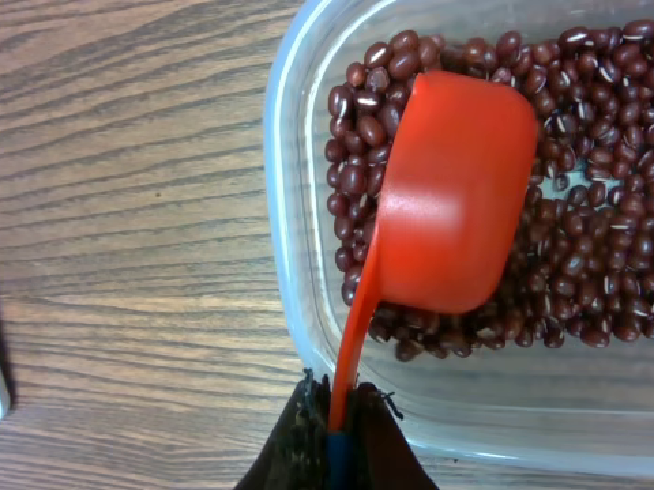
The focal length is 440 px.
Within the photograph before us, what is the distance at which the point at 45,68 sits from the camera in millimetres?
197

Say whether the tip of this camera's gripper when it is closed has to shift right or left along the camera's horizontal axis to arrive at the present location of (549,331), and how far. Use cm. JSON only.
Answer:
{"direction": "right", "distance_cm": 6.6}

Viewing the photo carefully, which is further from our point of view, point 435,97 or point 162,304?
point 162,304

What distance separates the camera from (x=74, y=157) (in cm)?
20.1

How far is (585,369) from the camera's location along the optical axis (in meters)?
0.16

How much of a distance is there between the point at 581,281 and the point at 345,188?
0.08 m

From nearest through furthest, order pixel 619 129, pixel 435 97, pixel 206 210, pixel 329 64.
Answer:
pixel 435 97
pixel 619 129
pixel 329 64
pixel 206 210

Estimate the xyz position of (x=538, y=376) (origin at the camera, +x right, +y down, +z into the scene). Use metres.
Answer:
(0.081, 0.050, 0.164)

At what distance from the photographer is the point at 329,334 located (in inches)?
6.99

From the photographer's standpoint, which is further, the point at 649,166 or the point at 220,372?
the point at 220,372

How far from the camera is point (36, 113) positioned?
20.2cm

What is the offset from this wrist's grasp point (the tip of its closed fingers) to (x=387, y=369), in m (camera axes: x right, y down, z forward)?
(0.020, 0.016, 0.083)

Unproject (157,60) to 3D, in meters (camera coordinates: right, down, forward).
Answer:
(-0.069, -0.075, 0.183)

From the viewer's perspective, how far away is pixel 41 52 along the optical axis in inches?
7.74

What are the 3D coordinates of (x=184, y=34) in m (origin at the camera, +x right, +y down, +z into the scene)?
(-0.057, -0.084, 0.178)

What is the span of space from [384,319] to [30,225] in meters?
0.18

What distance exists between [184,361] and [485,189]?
0.515 feet

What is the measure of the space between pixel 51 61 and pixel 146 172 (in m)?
0.06

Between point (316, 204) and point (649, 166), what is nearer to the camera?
point (649, 166)

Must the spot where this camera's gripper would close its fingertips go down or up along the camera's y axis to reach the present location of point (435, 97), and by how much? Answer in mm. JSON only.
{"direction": "up", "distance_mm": 72}

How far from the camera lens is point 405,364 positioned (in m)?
0.17

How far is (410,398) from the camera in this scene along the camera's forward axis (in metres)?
0.18

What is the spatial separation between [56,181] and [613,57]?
223 mm

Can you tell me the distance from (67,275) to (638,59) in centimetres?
23.9

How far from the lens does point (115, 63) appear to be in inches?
7.41

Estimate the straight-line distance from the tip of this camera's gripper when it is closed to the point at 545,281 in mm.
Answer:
78

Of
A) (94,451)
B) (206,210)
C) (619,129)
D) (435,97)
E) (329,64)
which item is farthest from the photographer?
(94,451)
